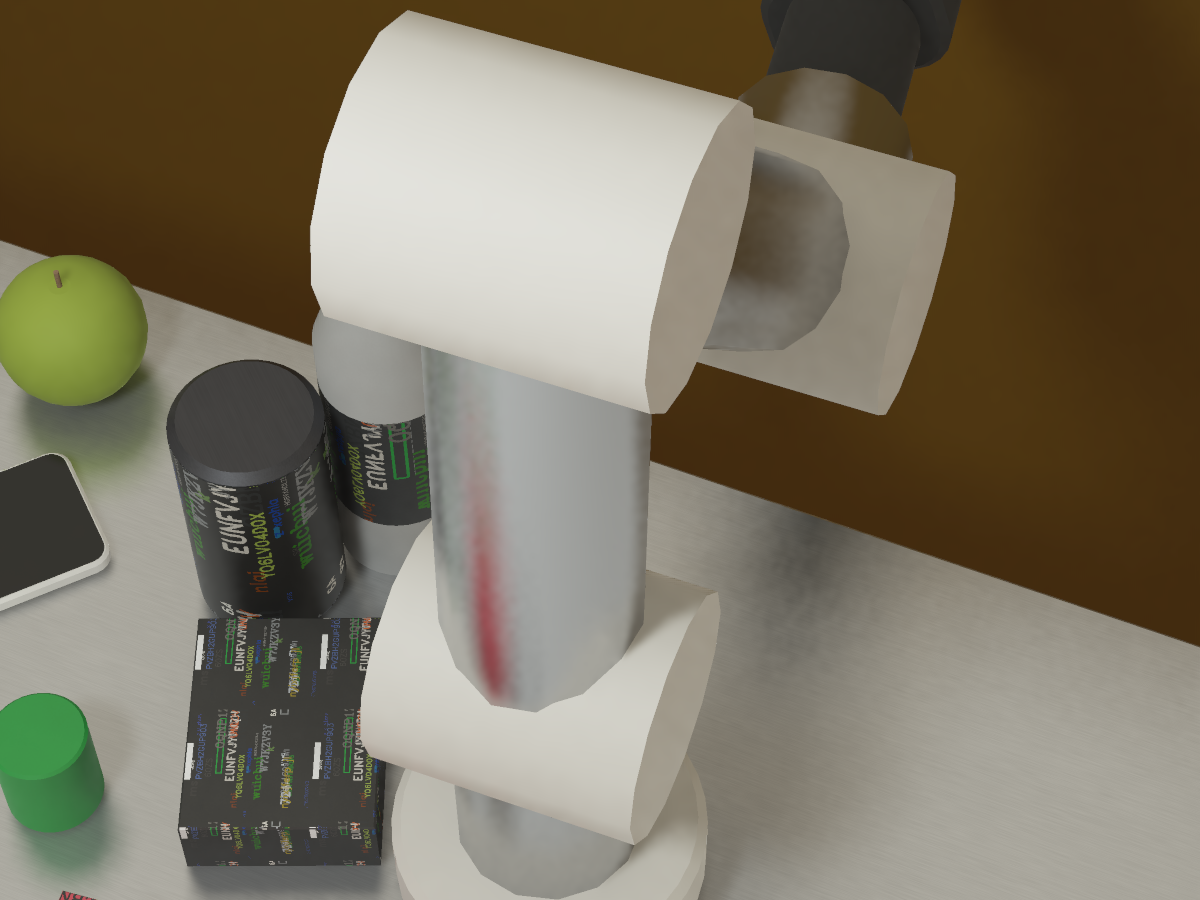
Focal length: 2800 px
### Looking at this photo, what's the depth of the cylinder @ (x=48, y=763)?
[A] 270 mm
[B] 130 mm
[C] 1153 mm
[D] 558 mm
C

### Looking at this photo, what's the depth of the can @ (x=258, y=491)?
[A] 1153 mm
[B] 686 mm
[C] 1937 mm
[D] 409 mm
A

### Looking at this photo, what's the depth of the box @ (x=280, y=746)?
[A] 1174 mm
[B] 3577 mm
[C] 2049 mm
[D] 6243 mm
A

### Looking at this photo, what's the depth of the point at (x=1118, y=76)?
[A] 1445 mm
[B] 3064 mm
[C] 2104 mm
A

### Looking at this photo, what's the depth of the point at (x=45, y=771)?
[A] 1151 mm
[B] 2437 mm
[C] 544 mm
A

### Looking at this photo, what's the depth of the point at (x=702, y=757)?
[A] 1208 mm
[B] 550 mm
A

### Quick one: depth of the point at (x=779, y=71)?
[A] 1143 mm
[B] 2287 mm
A

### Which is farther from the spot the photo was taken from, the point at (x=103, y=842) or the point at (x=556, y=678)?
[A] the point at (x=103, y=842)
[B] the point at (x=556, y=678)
A

